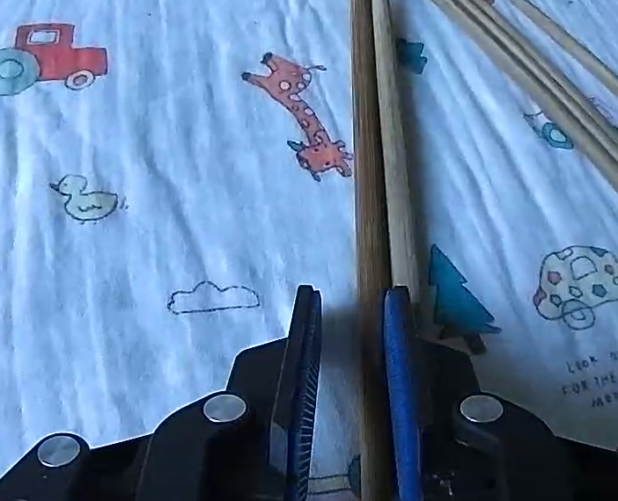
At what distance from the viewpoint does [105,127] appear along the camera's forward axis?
5.95 inches

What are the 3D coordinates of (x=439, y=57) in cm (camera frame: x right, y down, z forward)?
(4.9, -7.2, 19.2)

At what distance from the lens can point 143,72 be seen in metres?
0.164

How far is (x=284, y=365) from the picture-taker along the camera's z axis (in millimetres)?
94

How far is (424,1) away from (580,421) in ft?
0.572

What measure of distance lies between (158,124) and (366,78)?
2.78 inches

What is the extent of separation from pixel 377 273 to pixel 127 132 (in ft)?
0.272

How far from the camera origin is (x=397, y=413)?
0.275ft

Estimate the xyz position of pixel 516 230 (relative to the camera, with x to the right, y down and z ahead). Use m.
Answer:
(0.064, -0.005, 0.159)

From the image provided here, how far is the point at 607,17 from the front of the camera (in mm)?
239

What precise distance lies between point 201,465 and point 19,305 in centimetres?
7.9

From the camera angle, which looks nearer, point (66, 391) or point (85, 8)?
point (66, 391)

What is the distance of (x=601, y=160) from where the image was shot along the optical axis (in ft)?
0.582

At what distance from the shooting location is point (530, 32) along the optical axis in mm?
213

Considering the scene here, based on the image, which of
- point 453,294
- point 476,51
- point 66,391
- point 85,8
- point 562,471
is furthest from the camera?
point 476,51

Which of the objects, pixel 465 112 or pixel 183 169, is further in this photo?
pixel 465 112

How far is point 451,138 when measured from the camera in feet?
0.567

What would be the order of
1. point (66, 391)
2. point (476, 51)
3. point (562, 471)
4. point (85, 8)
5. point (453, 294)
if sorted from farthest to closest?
point (476, 51) → point (85, 8) → point (453, 294) → point (66, 391) → point (562, 471)

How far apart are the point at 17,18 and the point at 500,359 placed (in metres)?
0.197

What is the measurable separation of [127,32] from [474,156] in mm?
127

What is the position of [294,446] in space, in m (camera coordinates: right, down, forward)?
(-0.003, 0.030, 0.078)

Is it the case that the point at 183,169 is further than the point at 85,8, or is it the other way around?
the point at 85,8

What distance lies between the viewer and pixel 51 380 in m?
0.116
